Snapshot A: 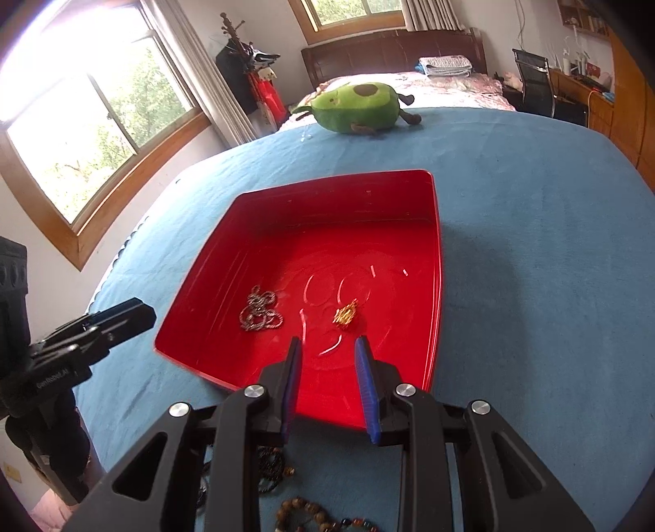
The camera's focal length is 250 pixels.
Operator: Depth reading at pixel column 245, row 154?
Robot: approximately 60.9 centimetres
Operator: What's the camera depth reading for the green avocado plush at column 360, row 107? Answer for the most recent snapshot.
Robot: approximately 38.9 centimetres
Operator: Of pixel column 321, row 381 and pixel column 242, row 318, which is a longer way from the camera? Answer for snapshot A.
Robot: pixel column 242, row 318
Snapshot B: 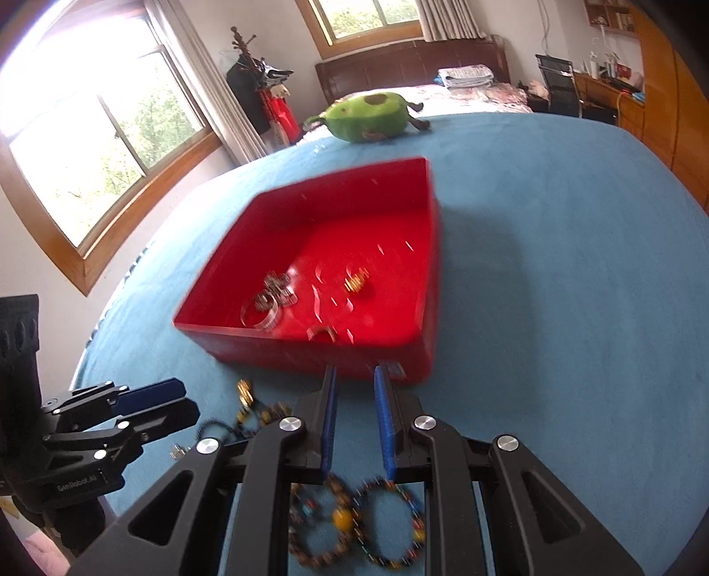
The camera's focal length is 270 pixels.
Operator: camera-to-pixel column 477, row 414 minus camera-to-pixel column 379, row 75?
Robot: approximately -169.2 centimetres
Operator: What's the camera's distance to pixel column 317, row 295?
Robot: approximately 28.1 centimetres
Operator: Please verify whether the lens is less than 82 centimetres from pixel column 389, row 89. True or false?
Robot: false
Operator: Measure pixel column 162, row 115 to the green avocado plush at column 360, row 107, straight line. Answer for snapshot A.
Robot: approximately 177.8 centimetres
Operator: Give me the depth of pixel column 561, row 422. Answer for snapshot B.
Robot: approximately 13.5 centimetres
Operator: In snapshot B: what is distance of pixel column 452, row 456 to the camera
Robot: approximately 6.1 centimetres
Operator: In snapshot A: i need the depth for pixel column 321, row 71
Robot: approximately 190.6 centimetres
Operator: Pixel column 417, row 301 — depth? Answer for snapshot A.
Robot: approximately 21.7 centimetres
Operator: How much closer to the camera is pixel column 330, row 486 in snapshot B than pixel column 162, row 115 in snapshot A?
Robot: 109.4 centimetres
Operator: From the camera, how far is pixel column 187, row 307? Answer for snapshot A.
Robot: approximately 24.5 centimetres
